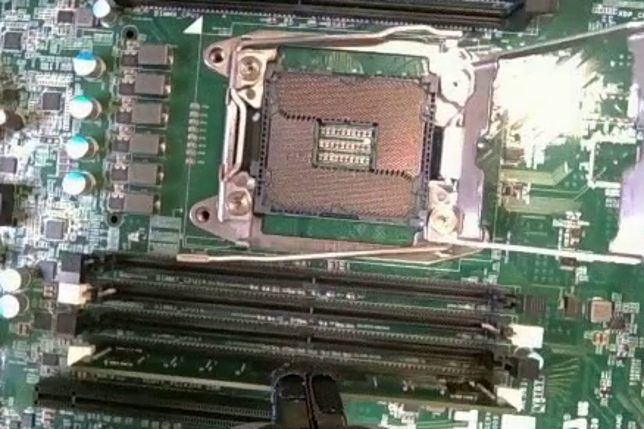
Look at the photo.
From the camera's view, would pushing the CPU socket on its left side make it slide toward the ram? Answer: No.
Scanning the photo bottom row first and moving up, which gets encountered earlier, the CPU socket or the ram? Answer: The ram.
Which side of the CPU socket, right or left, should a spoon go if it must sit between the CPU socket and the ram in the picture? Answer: Left.
